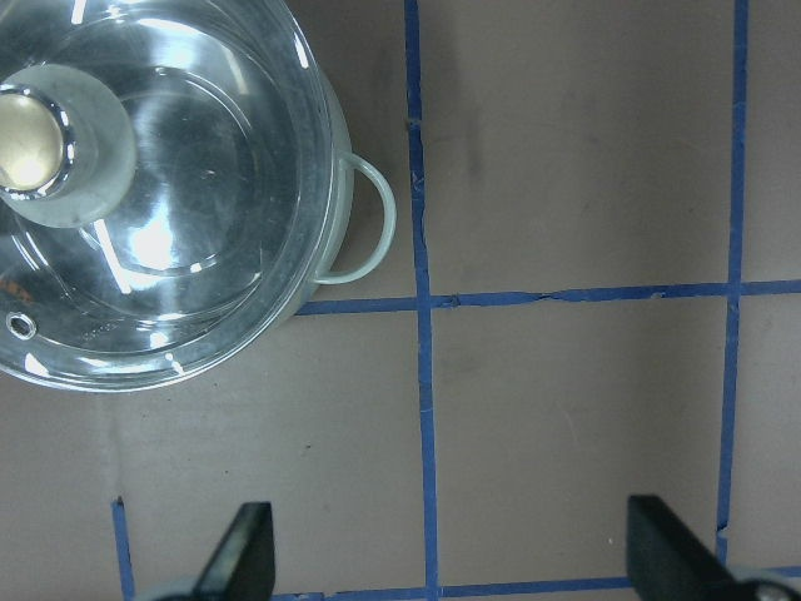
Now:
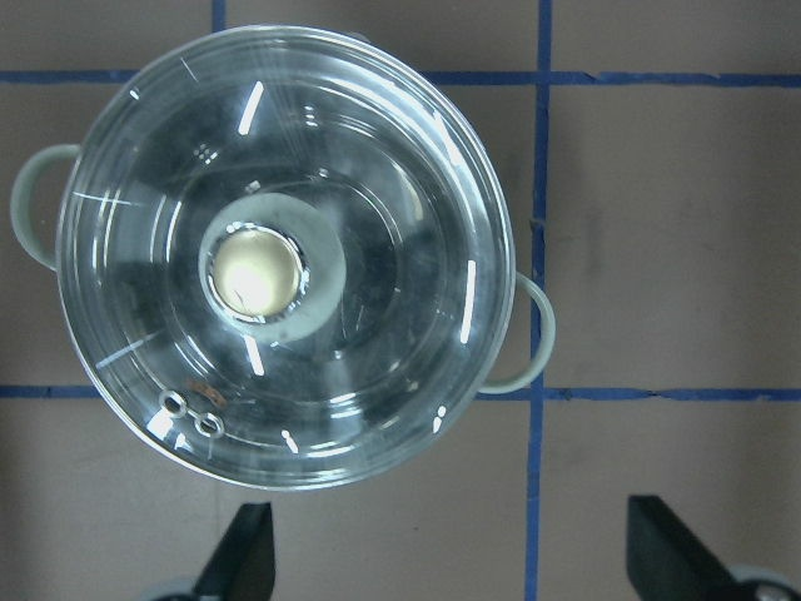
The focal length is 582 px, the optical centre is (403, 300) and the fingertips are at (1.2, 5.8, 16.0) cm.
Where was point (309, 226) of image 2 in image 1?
[90, 97]
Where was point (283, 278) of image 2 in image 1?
[47, 149]
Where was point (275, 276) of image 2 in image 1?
[39, 147]
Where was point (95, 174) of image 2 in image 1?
out of view
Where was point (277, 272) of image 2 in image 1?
[40, 142]
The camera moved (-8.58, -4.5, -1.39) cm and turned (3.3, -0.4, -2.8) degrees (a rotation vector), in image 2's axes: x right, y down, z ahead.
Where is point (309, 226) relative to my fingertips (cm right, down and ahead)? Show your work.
Match in image 1: (90, 97)
Lens distortion: small
Without the rotation = (90, 97) rotated by (-3.3, 0.4, 2.8) degrees = (110, 120)
Parallax in x = 110 − 309 = -199 px
Pixels from centre = 110 − 403 = -293 px
Depth = (focal length × move right − pixels from centre × move ahead) ÷ parallax = (582 × (-8.58) − (-293) × (-1.39)) ÷ (-199) = (-4993.56 − 407.27) ÷ (-199) = -5400.83 ÷ (-199) = 27.1 cm
Right of the camera = (x − centre x) × depth ÷ focal length = (309 − 403) × 27.1 ÷ 582 = -4.4 cm
Down from the camera = (y − centre y) × depth ÷ focal length = (226 − 300) × 27.1 ÷ 582 = -3.4 cm
From the fingertips = (right, down, depth) − fingertips = (-4.4, -3.4, 27.1) − (1.2, 5.8, 16.0) = (-5.6, -9.2, 11.1) cm
Between the fingers? no
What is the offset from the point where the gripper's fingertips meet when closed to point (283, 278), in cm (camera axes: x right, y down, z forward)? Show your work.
Match in image 1: (47, 149)
Lens distortion: small
Without the rotation = (47, 149) rotated by (-3.3, 0.4, 2.8) degrees = (64, 168)
Parallax in x = 64 − 283 = -219 px
Pixels from centre = 64 − 403 = -339 px
Depth = (focal length × move right − pixels from centre × move ahead) ÷ parallax = (582 × (-8.58) − (-339) × (-1.39)) ÷ (-219) = (-4993.56 − 471.21) ÷ (-219) = -5464.77 ÷ (-219) = 25.0 cm
Right of the camera = (x − centre x) × depth ÷ focal length = (283 − 403) × 25.0 ÷ 582 = -5.2 cm
Down from the camera = (y − centre y) × depth ÷ focal length = (278 − 300) × 25.0 ÷ 582 = -0.9 cm
From the fingertips = (right, down, depth) − fingertips = (-5.2, -0.9, 25.0) − (1.2, 5.8, 16.0) = (-6.4, -6.7, 9.0) cm
Between the fingers? no
